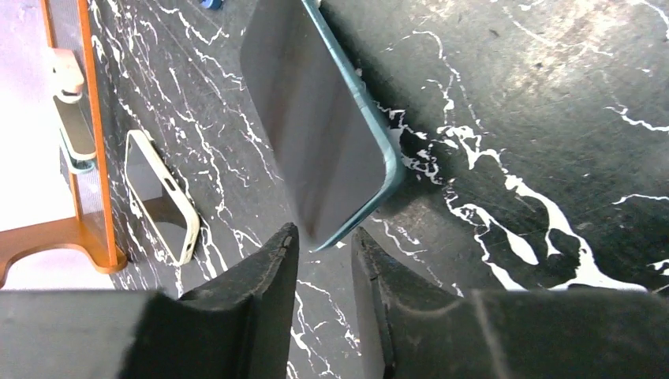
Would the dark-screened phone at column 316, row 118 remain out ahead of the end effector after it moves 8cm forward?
nope

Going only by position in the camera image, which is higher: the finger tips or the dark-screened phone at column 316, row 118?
the dark-screened phone at column 316, row 118

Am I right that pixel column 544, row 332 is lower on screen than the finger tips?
yep

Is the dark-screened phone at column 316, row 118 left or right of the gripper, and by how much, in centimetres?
left: 0.3cm

